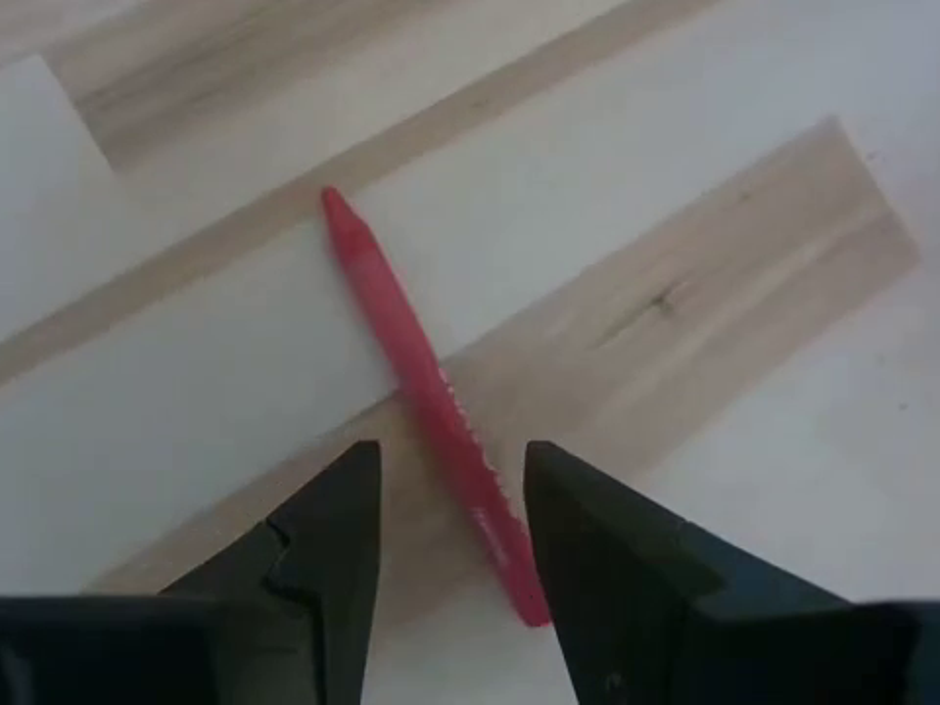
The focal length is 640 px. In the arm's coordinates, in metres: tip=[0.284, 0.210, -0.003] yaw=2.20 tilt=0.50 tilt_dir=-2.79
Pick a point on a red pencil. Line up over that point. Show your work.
Red pencil: at (472, 480)
Going straight down, the gripper lands at: (444, 465)
Offset right in the picture ≈ 0.005 m
Offset up in the picture ≈ -0.003 m
Picture right, in the arm's axes = (cos(yaw), sin(yaw)) = (cos(2.20), sin(2.20)) = (-0.589, 0.808)
Picture up, in the arm's axes = (-sin(yaw), cos(yaw)) = (-0.808, -0.589)
Move = offset right × picture right + offset up × picture up = 0.005 × (-0.589, 0.808) + (-0.003) × (-0.808, -0.589) = (-0.001, 0.006) m
Target = tip + move = (0.284, 0.210) + (-0.001, 0.006) = (0.283, 0.216) m
Length of the move = √((-0.001)² + 0.006²) = 0.006 m
Already lined up (within 0.02 m)? 0.006 < 0.02, so yes
